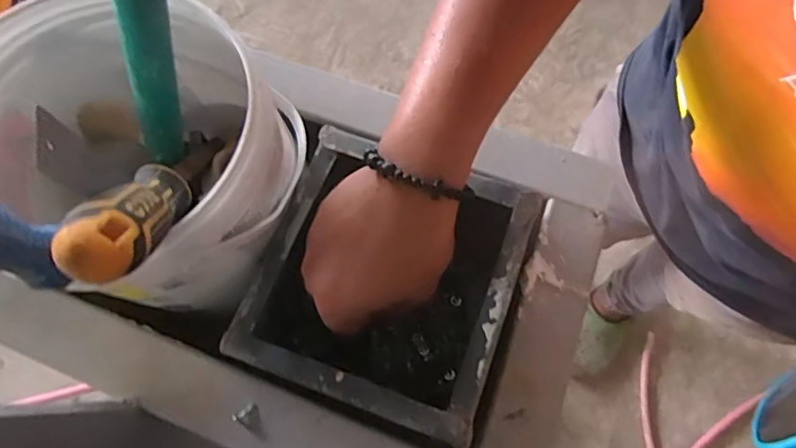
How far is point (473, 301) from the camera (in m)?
0.334
